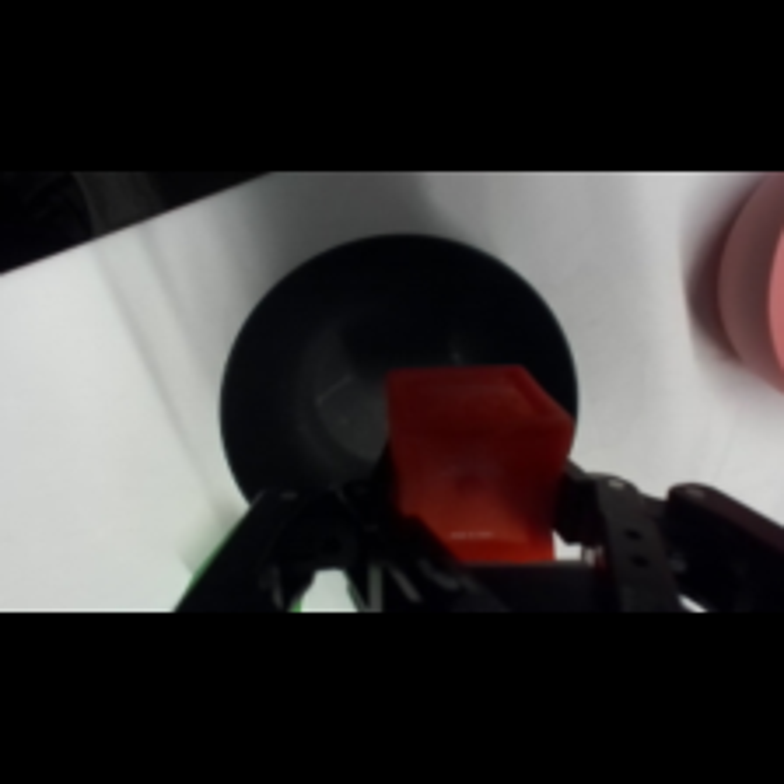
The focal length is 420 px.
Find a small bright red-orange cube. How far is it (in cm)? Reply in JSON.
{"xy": [474, 460], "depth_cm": 12.5}
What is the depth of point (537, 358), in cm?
22.1
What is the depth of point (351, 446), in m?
0.271
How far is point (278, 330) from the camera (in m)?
0.218
